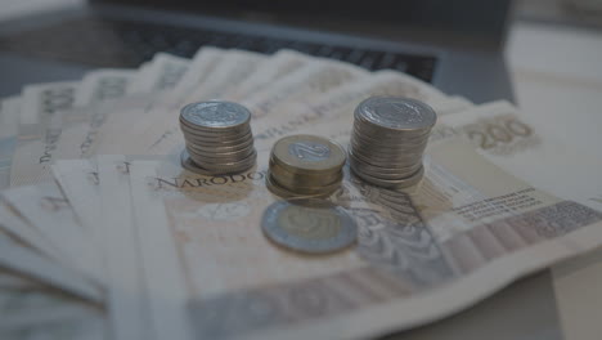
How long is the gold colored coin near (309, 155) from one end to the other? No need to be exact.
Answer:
2 cm
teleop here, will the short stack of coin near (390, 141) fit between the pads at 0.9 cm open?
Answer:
no
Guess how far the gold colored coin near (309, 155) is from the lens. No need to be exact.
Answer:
17 cm
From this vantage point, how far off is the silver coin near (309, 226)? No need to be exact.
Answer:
15 cm
